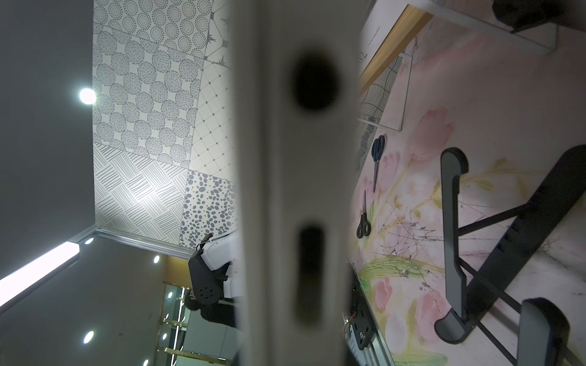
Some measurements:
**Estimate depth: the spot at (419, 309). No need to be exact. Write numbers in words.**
Thirty-four centimetres

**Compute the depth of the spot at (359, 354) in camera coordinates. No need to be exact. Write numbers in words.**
Forty-six centimetres

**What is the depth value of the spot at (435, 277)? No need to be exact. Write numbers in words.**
Thirty-three centimetres

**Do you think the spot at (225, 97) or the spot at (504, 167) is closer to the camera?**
The spot at (504, 167)

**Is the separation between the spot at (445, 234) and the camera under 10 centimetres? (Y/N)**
N

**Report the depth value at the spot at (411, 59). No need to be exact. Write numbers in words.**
Fifty-five centimetres

